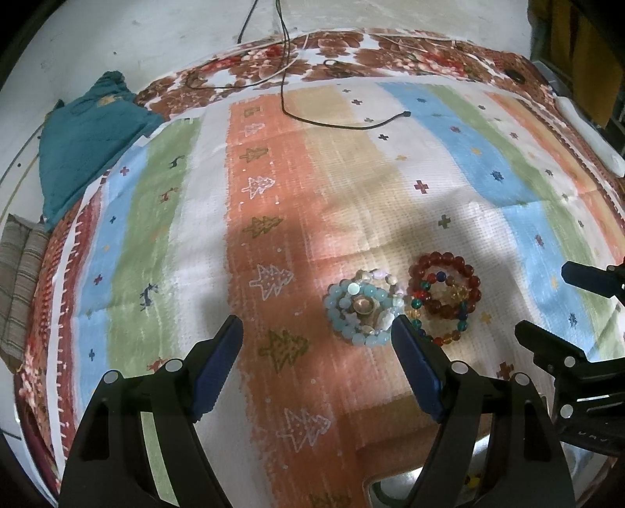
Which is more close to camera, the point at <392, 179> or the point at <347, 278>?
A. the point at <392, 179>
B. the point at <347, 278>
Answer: B. the point at <347, 278>
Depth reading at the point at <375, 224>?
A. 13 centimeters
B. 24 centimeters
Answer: B. 24 centimeters
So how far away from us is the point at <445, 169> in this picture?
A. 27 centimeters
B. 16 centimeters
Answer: A. 27 centimeters
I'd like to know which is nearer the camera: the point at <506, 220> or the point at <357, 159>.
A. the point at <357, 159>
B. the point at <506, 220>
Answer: B. the point at <506, 220>
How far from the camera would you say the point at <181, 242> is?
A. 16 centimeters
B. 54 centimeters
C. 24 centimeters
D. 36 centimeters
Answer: C. 24 centimeters
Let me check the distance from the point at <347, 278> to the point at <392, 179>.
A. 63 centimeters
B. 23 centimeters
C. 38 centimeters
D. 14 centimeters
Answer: D. 14 centimeters
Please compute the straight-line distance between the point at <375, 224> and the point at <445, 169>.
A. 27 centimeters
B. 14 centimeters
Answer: B. 14 centimeters
